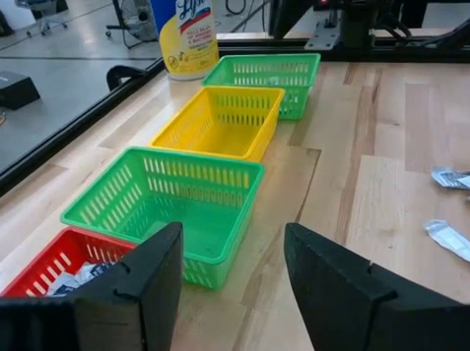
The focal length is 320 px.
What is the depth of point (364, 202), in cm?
30.7
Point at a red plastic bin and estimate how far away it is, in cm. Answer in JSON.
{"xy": [79, 246], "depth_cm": 26.1}
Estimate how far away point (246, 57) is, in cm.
50.3
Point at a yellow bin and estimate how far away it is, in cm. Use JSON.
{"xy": [221, 127], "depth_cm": 44.6}
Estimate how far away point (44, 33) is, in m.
4.917
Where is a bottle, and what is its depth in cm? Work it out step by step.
Pixel: (184, 19)
Opposite edges: (160, 42), (215, 31)
Span in the image = sqrt((215 - 160)**2 + (42 - 31)**2) = 56 px
Real span ~ 10.1 cm
Depth = focal length * real span / span in the image = 320 * 10.1 / 56 = 57.7 cm
